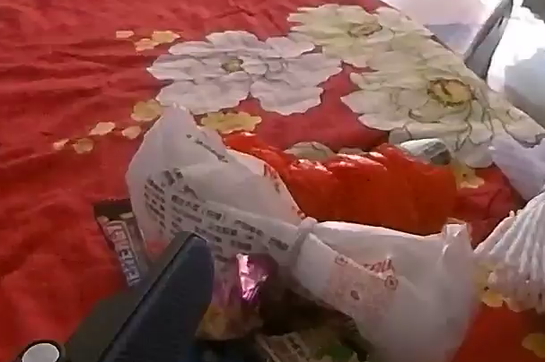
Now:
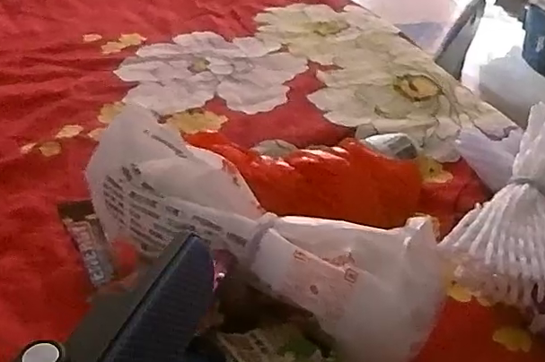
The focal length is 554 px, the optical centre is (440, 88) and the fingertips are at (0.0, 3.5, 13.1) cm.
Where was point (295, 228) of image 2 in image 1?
[336, 233]
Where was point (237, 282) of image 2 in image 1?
[277, 286]
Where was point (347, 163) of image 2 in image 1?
[384, 168]
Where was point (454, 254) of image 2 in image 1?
[489, 262]
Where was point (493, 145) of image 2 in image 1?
[525, 152]
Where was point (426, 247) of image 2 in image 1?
[462, 255]
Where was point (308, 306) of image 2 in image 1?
[347, 312]
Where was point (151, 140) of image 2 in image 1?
[194, 145]
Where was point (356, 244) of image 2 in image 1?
[395, 250]
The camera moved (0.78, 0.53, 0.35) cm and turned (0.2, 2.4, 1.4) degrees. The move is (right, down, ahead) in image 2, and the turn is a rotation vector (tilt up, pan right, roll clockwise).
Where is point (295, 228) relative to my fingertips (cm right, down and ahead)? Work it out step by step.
Same point in image 1: (336, 233)
Lens distortion: too large to triangulate
Depth by eye ≈ 21.4 cm
Right of the camera ≈ -5.9 cm
Down from the camera ≈ 5.7 cm
From the fingertips = (right, down, depth) - fingertips = (-5.9, 5.7, 21.4) - (0.0, 3.5, 13.1) = (-5.9, 2.2, 8.3) cm
Between the fingers? no
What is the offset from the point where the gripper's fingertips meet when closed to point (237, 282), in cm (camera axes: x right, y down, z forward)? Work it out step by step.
Same point in image 1: (277, 286)
Lens distortion: too large to triangulate
Depth by eye ≈ 20.1 cm
Right of the camera ≈ -8.1 cm
Down from the camera ≈ 7.8 cm
From the fingertips = (right, down, depth) - fingertips = (-8.1, 7.8, 20.1) - (0.0, 3.5, 13.1) = (-8.1, 4.3, 7.0) cm
Between the fingers? no
